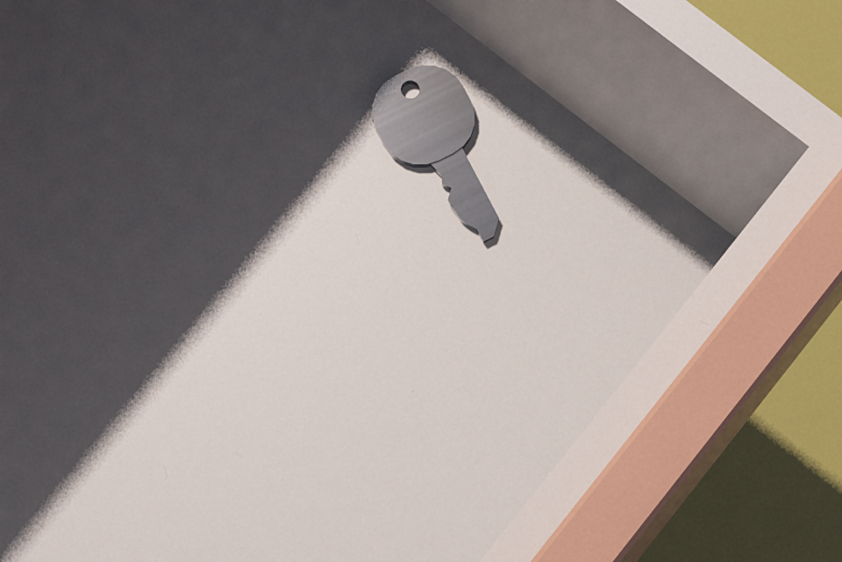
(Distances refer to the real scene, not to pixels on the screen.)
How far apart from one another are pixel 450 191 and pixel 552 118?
0.028 m

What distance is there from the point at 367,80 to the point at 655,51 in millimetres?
99

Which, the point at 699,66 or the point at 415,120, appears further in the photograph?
the point at 415,120

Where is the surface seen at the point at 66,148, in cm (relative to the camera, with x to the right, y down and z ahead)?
(-7.6, -2.8, 65.3)

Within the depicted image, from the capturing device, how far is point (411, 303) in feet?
2.118

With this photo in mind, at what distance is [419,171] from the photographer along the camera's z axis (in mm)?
651

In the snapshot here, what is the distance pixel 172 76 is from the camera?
0.656 m

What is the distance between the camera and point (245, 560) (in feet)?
2.082

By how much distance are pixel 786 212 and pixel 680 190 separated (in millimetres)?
93

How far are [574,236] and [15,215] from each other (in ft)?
0.390

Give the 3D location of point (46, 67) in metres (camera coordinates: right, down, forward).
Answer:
(-0.080, -0.046, 0.656)

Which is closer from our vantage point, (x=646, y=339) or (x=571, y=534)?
(x=571, y=534)

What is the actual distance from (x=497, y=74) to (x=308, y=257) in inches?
2.24

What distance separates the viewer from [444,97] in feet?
2.138

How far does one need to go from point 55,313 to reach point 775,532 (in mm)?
219

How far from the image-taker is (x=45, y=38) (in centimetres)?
65.8

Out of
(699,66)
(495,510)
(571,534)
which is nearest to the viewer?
(571,534)

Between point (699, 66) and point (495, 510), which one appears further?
point (495, 510)

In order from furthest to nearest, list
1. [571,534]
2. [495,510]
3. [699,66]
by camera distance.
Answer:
[495,510] → [699,66] → [571,534]

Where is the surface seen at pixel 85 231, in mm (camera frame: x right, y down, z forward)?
(-71, -11, 649)

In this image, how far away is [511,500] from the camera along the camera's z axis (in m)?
0.637

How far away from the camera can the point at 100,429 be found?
64.0 cm

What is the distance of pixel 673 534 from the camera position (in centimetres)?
77.6
